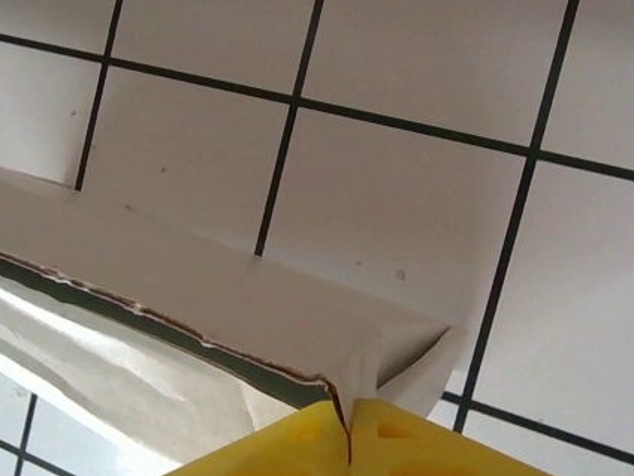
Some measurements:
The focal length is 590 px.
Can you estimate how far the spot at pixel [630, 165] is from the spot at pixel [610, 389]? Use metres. Around 0.083 m
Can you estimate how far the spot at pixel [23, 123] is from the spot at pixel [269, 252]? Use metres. Around 0.148 m
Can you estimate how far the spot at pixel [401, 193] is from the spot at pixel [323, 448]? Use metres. Around 0.171 m
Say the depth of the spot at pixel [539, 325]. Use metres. Around 0.222 m
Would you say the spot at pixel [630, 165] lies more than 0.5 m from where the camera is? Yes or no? No
